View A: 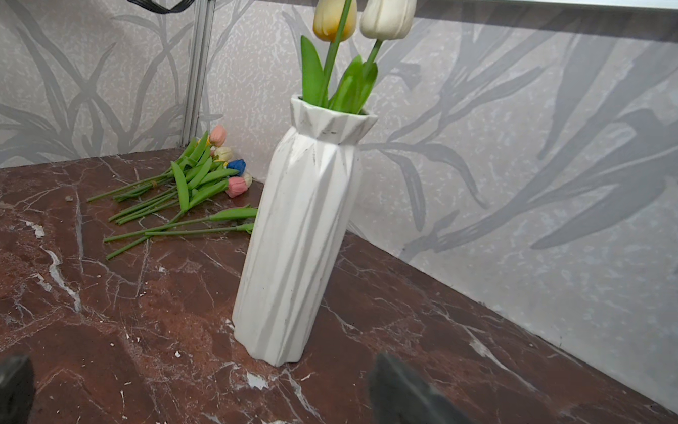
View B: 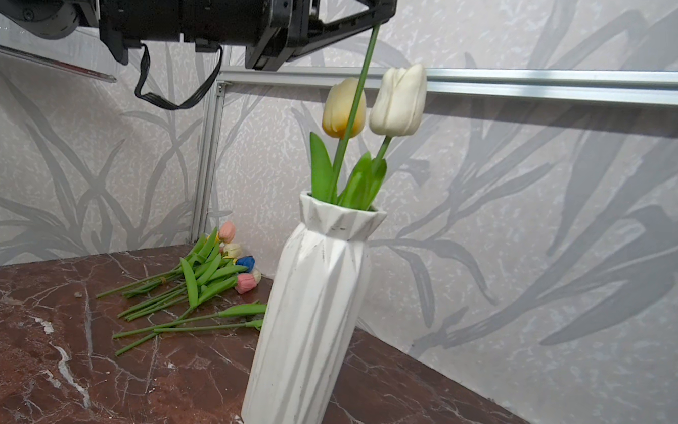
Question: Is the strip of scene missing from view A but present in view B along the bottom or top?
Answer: top

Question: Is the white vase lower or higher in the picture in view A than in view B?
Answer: higher

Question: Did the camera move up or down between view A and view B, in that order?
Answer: up

